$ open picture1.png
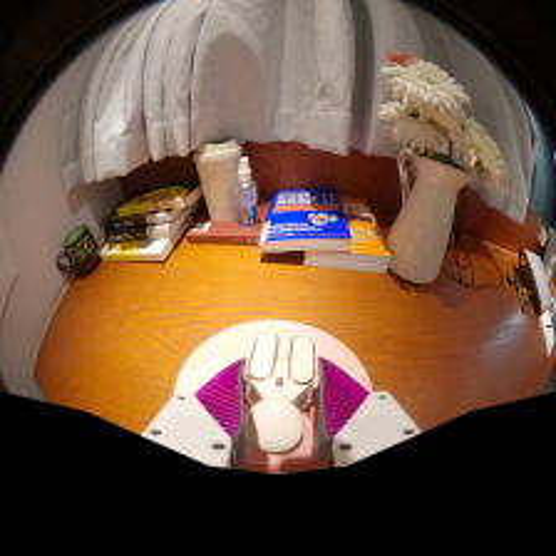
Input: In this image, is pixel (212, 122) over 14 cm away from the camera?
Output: Yes.
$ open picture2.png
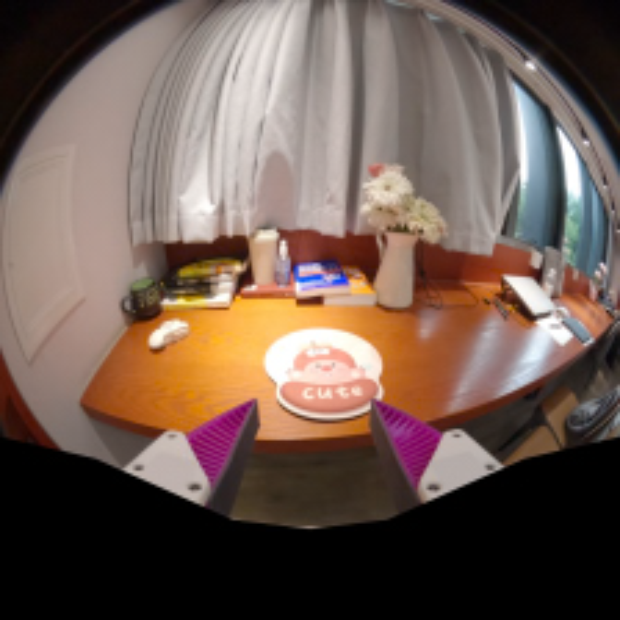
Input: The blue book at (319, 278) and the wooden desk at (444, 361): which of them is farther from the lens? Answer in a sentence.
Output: I'd go with the blue book.
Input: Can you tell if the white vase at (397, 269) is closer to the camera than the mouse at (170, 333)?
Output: No.
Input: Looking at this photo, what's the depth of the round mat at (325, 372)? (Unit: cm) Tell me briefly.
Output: 43.2 cm.
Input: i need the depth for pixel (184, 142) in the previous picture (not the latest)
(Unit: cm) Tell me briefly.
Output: Depth: 27.0 cm.
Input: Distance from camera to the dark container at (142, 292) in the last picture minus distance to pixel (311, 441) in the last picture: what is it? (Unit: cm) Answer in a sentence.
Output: The dark container at (142, 292) in the last picture sits 20.8 cm further back.
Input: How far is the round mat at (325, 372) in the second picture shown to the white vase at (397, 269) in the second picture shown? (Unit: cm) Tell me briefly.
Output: Approximately 35.7 cm.
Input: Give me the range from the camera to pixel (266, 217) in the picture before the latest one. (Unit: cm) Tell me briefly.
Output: Around 39.7 cm.
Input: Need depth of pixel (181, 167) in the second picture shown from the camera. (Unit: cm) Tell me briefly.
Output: Around 46.1 cm.
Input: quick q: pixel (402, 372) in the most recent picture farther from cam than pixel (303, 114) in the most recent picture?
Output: No.
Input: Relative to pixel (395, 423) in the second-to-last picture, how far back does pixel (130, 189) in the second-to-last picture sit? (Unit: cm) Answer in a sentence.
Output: It's 42.7 cm farther away.
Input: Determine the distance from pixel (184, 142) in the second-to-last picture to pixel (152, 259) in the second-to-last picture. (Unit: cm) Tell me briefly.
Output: Looks like 22.5 cm.
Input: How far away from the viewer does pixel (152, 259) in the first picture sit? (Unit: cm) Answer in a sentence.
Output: That's 37.0 cm.
